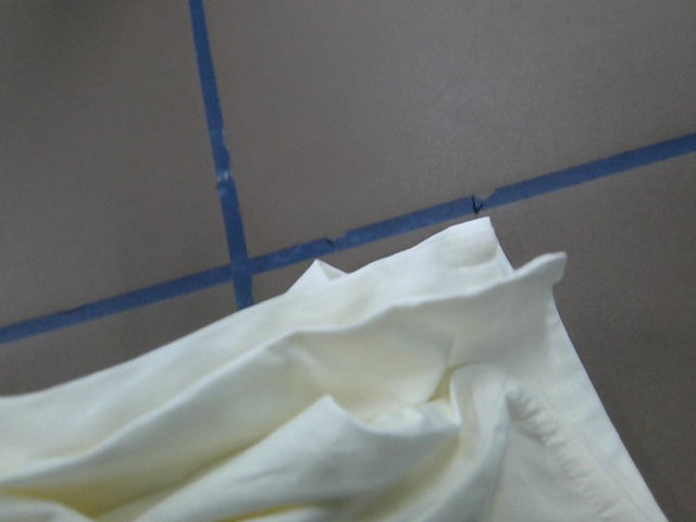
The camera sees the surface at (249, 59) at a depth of 12.7 in.
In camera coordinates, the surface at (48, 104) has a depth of 13.2 in.
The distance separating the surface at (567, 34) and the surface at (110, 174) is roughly 11.1 in.
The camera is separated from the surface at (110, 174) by 11.9 in.
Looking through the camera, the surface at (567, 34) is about 11.4 in away.
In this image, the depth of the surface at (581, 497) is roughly 7.6 in.
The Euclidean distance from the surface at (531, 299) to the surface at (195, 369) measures 6.0 in.
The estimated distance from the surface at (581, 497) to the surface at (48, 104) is 14.9 in.
